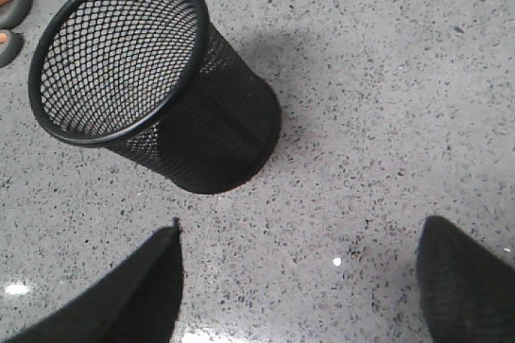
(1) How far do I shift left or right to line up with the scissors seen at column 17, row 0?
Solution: Estimate: 0.231 meters left.
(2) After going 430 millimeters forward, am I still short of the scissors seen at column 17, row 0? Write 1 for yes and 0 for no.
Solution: 0
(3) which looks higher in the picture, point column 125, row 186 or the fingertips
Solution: In the picture, point column 125, row 186 appears higher than the fingertips.
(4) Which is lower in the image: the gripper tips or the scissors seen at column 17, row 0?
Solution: In the image, the gripper tips appear lower than the scissors seen at column 17, row 0.
